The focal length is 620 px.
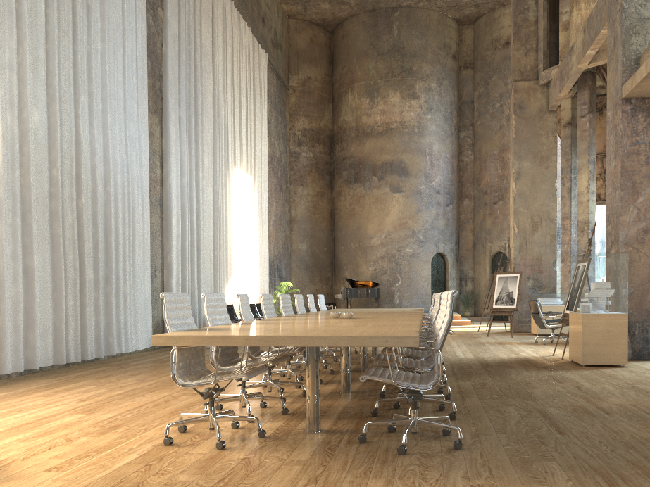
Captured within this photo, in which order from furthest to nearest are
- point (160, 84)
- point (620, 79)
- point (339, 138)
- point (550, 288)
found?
point (339, 138) > point (550, 288) > point (160, 84) > point (620, 79)

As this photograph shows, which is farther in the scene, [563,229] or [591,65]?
[563,229]

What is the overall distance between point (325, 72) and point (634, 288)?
18.6 meters

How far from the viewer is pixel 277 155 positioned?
22198 mm

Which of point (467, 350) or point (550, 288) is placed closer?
point (467, 350)

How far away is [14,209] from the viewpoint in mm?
7697

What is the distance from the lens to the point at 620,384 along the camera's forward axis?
6566 millimetres

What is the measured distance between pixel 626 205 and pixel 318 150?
1669cm

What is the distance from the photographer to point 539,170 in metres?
16.2

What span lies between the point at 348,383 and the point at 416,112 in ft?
61.3

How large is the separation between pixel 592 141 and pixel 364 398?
11901mm

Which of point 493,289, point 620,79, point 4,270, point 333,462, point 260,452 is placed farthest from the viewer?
point 493,289

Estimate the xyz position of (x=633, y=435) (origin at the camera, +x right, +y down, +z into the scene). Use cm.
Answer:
(215, 133, 416)

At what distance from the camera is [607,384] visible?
657cm

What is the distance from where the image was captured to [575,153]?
17.1m

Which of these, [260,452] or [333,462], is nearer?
[333,462]

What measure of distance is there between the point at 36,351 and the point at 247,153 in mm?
10914

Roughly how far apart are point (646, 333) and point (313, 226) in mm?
16451

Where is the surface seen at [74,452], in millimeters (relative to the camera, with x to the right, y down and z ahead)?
(-1602, 1333, 3842)

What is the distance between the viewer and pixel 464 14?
2442 cm

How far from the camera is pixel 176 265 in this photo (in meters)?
12.6

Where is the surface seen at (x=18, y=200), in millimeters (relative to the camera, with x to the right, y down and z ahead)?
(-3755, -510, 7757)

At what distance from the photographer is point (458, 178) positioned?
970 inches
